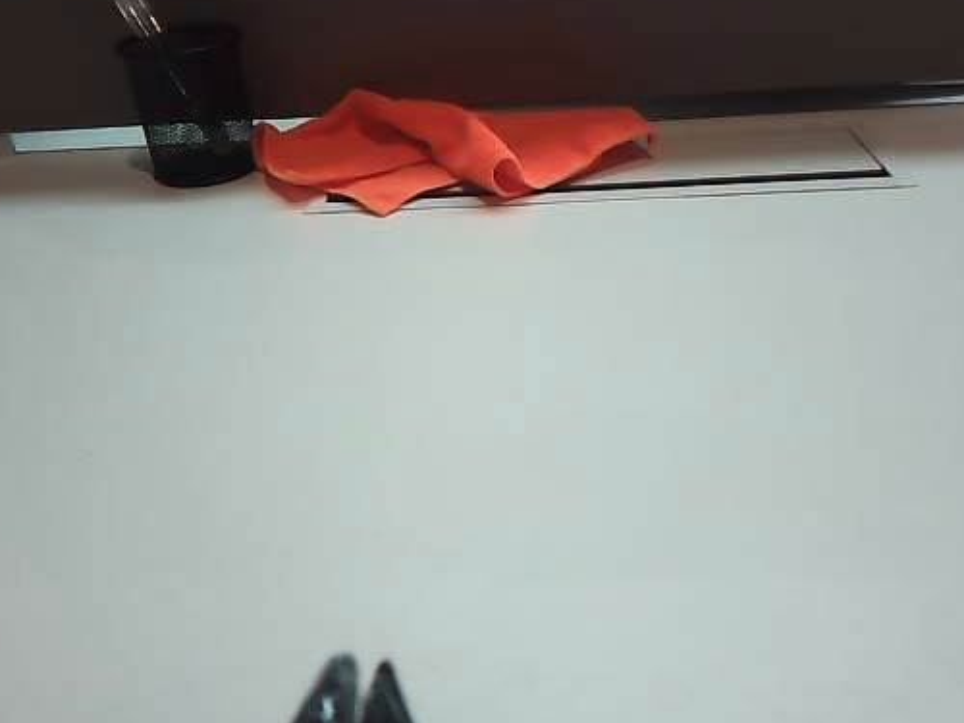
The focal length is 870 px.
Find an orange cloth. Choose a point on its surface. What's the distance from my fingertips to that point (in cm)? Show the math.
Where the fingertips would meet: at (362, 694), depth: about 9.5 cm
Orange cloth: at (442, 145), depth: about 61.7 cm
Ahead = object depth - fingertip depth = 61.7 - 9.5 = 52.2 cm
Right of the fingertips: about 0.5 cm
Down from the fingertips: about -17.8 cm
Distance = sqrt(ahead^2 + right^2 + down^2) = sqrt(52.2^2 + 0.5^2 + (-17.8)^2) = 55.2 cm
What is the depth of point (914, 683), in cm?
25.6
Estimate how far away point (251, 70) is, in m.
0.69
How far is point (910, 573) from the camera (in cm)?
29.1
